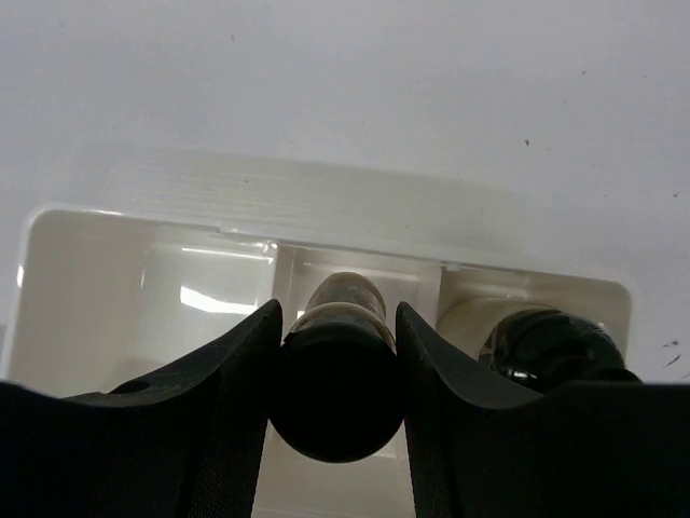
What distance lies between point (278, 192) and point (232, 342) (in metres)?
0.20

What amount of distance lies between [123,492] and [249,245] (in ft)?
0.77

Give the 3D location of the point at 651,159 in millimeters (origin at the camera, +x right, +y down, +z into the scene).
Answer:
(209, -68, 294)

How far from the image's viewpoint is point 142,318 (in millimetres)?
284

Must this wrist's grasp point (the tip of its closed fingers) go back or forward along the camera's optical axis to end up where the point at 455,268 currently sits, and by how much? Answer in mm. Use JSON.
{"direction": "forward", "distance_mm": 60}

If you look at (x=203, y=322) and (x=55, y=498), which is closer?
(x=55, y=498)

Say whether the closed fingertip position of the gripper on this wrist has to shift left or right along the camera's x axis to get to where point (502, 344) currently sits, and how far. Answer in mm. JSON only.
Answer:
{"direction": "right", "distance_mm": 68}

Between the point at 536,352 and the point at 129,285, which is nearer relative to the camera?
the point at 536,352

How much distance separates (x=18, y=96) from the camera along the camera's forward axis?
0.30 meters

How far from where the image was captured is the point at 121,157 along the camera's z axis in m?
0.29

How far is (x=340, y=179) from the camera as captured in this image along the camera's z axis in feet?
0.96

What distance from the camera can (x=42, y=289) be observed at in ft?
0.68

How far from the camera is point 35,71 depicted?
299 mm

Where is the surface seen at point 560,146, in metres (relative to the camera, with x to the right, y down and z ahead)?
(0.144, -0.077, 0.295)

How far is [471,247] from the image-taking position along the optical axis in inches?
11.42

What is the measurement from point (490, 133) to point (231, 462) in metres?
0.27

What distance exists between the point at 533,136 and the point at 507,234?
72 mm

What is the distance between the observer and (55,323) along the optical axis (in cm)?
21.8

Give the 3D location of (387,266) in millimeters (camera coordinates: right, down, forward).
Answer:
(21, 7, 275)

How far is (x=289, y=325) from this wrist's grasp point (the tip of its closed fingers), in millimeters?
138

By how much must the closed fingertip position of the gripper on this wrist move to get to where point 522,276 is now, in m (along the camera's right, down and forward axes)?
(0.089, -0.009, 0.060)

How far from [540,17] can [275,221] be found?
0.786ft

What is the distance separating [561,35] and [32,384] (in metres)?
0.39

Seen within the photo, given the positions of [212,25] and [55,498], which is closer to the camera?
[55,498]

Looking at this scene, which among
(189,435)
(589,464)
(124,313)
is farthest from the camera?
(124,313)

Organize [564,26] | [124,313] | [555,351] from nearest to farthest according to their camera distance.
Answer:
[555,351]
[124,313]
[564,26]

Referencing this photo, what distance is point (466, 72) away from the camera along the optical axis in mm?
298
